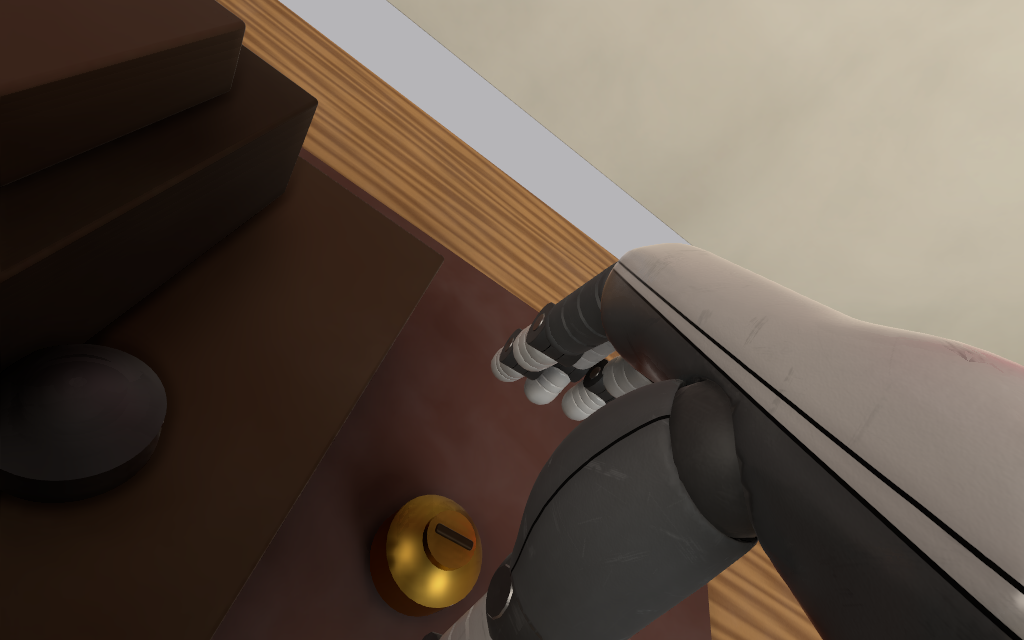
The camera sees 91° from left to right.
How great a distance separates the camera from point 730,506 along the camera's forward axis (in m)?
0.092

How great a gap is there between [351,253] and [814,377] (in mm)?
236

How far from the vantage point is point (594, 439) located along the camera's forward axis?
108 mm

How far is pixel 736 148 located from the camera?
0.732 metres

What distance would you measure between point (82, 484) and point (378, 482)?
168 millimetres

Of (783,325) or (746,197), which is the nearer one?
(783,325)

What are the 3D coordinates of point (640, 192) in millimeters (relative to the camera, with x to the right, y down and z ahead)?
(205, -204, 804)

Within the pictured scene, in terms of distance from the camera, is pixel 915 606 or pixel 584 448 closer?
pixel 915 606

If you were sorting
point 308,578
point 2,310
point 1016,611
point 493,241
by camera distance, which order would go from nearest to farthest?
1. point 1016,611
2. point 2,310
3. point 308,578
4. point 493,241

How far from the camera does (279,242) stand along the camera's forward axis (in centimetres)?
24.8

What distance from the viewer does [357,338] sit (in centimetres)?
24.1

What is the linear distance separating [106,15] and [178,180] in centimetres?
4.7

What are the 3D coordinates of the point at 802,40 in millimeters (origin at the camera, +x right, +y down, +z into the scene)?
(367, -353, 635)

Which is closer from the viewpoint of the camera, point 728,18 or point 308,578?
point 308,578

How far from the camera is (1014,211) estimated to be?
27.71 inches

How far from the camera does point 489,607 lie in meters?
0.129

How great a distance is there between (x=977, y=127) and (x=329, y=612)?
89.4cm

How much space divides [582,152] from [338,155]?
1.437ft

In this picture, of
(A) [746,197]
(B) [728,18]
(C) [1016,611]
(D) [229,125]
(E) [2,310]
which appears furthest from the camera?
(A) [746,197]

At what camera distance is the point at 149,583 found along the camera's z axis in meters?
0.149

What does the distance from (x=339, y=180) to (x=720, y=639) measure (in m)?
0.477

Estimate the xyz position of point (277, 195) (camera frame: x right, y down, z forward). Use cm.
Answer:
(-12.1, -6.4, 25.9)

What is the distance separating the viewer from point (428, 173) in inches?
20.52
